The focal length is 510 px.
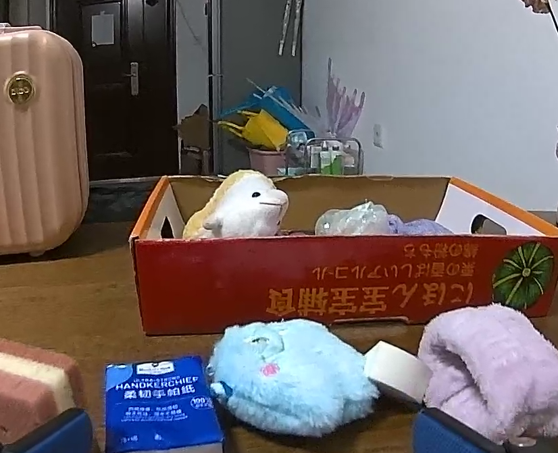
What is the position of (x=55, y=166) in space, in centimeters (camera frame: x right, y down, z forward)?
(-21.7, -6.3, 46.0)

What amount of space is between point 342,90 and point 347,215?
205.1 cm

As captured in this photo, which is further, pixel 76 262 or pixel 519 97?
pixel 519 97

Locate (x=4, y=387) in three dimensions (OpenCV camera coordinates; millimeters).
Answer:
(-100, 57, 158)

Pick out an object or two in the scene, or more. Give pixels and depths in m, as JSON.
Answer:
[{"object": "blue tissue pack", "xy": [163, 420], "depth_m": 0.211}, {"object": "red cardboard box", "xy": [348, 280], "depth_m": 0.340}]

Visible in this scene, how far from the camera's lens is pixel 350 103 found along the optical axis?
2.27 m

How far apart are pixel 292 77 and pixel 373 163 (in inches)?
49.05

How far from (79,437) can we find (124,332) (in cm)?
23.2

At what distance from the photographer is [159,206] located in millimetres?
435

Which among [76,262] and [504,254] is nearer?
[504,254]

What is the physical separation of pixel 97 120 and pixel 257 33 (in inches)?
88.14

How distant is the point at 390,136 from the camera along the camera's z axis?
1869 mm

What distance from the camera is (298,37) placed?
3.00m

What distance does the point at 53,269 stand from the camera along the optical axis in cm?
45.9

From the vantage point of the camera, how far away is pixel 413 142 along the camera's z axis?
1.69 metres

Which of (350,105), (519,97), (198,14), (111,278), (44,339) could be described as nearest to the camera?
(44,339)

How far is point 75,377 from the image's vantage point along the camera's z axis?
17.9 centimetres

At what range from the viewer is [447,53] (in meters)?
1.42
